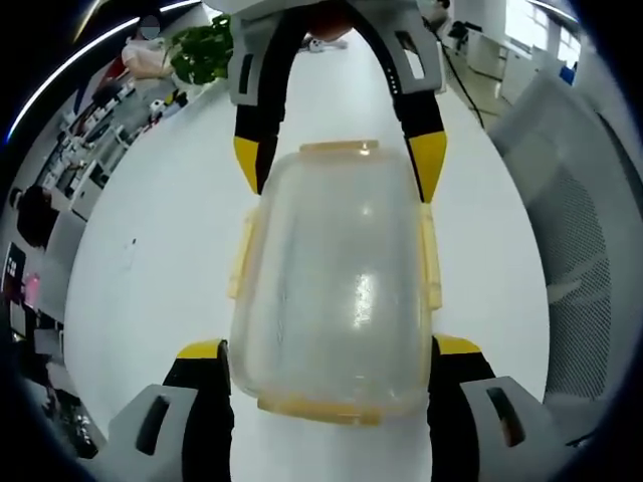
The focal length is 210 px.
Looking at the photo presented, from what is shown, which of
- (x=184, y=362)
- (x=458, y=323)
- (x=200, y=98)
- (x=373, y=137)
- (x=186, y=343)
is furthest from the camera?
(x=200, y=98)

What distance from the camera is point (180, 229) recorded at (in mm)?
246

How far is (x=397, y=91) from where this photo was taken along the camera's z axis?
0.09 m

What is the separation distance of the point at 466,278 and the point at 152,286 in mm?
372

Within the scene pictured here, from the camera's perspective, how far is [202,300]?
19.5cm

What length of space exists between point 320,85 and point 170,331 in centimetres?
49.5

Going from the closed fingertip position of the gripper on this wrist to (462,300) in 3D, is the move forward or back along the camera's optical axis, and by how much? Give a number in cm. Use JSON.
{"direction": "forward", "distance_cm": 3.1}

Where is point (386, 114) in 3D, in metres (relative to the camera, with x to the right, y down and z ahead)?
(0.091, -0.195, 0.277)

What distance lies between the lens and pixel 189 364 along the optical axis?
78 mm

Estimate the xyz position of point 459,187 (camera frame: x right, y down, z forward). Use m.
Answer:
(0.150, -0.062, 0.203)

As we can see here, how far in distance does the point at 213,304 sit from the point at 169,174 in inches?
12.11

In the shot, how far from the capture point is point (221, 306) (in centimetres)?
18.9

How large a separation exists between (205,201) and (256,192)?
0.16m

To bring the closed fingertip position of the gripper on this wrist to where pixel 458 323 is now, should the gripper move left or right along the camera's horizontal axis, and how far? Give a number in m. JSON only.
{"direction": "right", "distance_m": 0.115}

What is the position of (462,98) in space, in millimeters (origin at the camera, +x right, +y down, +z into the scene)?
(1420, -1503, 1516)

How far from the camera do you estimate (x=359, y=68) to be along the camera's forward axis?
38.7cm

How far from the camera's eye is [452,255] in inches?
6.84

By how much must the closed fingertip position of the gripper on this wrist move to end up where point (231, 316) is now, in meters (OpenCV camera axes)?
(-0.090, 0.022, 0.059)

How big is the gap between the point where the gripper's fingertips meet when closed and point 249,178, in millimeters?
111

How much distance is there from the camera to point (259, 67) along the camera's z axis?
9.0 cm

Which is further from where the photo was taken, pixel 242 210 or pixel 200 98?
pixel 200 98

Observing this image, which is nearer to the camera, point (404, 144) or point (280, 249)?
point (280, 249)

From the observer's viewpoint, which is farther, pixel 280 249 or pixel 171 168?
pixel 171 168

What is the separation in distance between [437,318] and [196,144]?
490mm

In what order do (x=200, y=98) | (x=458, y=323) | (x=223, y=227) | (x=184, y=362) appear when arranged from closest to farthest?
(x=184, y=362)
(x=458, y=323)
(x=223, y=227)
(x=200, y=98)

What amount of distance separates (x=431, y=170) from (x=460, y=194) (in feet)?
0.43

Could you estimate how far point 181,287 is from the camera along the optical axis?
0.21 meters
